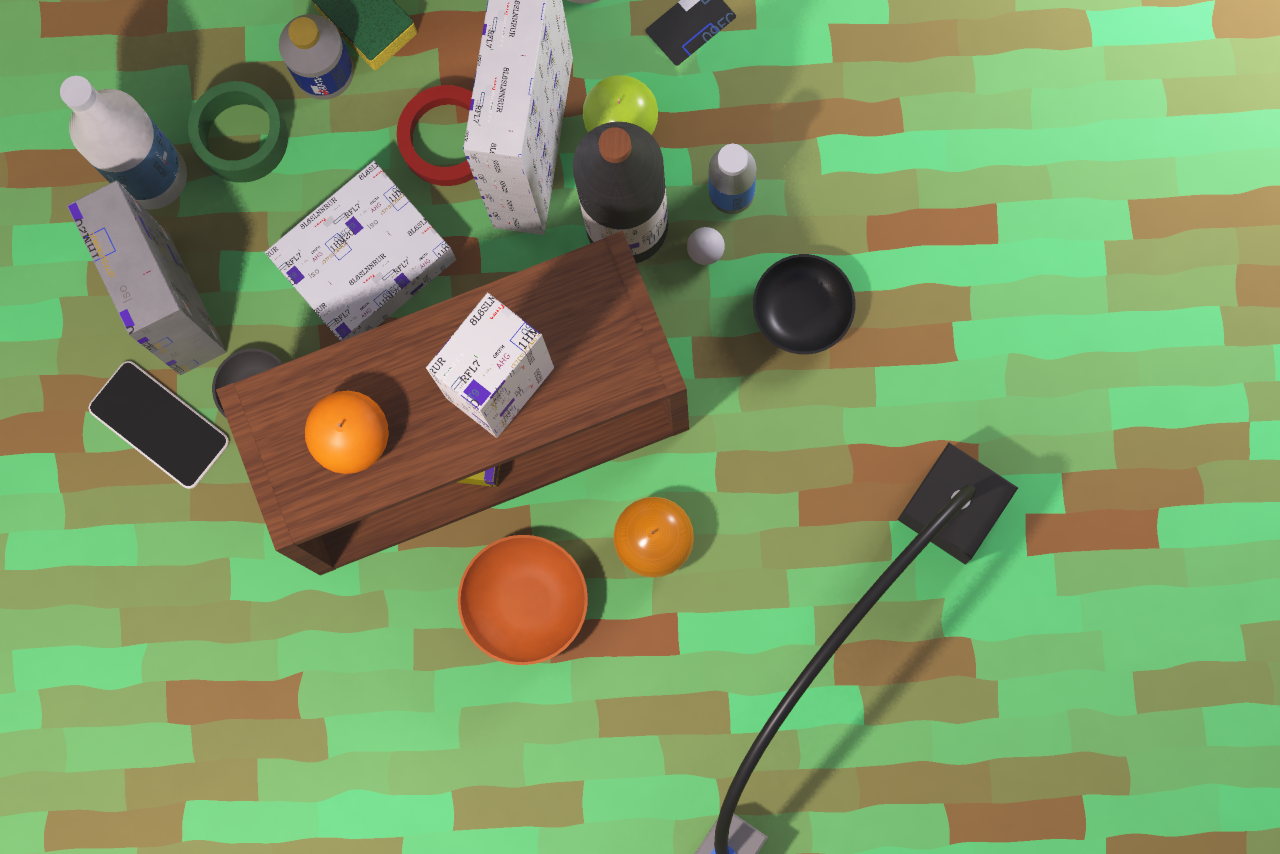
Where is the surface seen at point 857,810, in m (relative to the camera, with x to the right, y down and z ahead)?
(0.221, 0.391, 2.357)

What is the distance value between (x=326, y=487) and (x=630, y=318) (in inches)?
12.89

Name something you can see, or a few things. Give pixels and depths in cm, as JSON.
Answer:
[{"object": "bottle", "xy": [316, 56], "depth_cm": 239.0}, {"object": "box", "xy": [519, 110], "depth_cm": 216.7}]

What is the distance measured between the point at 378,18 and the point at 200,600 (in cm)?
64.3

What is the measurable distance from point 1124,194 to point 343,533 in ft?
2.938

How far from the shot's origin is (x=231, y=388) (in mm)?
2191

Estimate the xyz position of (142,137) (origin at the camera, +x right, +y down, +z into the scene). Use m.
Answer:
(-0.494, -0.288, 2.299)

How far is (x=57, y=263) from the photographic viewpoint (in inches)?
97.40

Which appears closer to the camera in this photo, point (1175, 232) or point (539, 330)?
point (539, 330)

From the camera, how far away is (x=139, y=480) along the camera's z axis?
7.986 ft

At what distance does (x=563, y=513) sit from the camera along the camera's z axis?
7.922 ft

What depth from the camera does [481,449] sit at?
2175 millimetres

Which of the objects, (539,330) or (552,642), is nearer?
(539,330)

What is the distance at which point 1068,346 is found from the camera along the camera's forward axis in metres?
2.426

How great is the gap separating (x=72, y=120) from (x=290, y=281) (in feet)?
0.908

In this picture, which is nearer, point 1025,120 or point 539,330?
point 539,330

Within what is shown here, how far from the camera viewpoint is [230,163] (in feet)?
7.990

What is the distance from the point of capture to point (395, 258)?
2.406 meters
